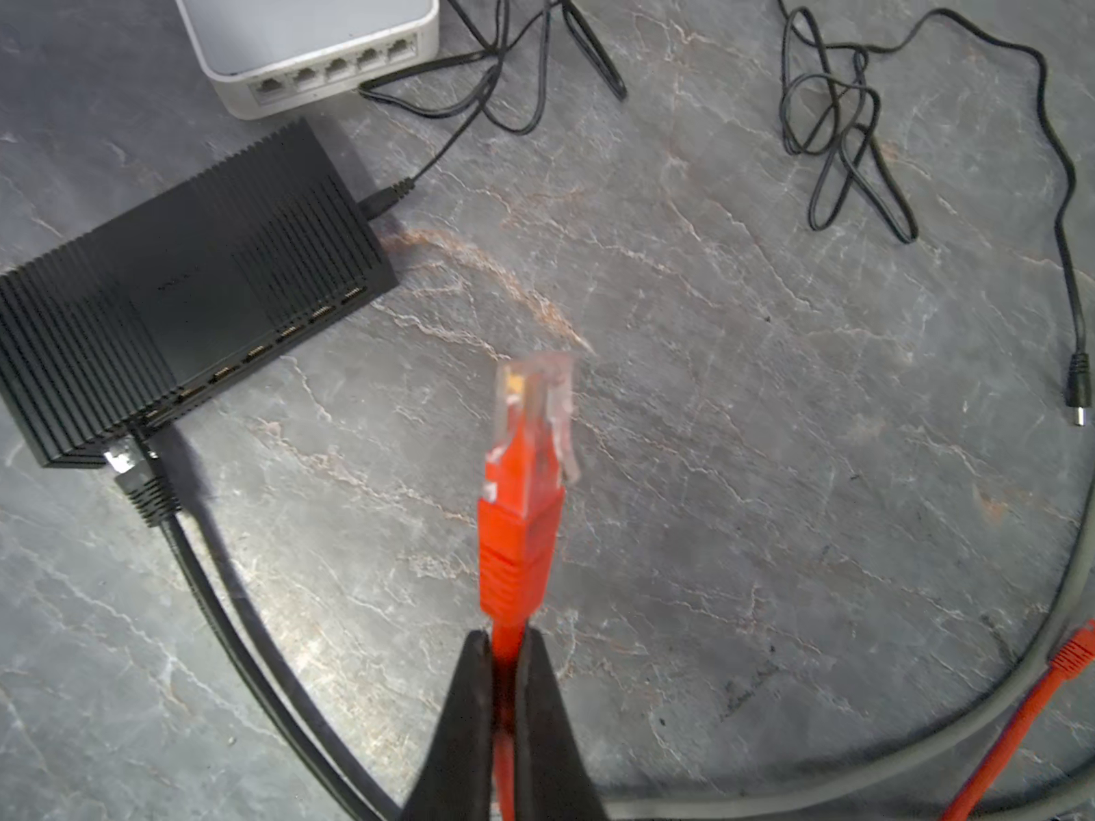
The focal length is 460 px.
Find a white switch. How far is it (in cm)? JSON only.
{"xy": [318, 42], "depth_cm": 19.4}
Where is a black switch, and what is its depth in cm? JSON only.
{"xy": [174, 300], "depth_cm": 17.3}
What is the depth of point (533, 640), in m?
0.080
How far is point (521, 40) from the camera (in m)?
0.231
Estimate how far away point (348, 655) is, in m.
0.189
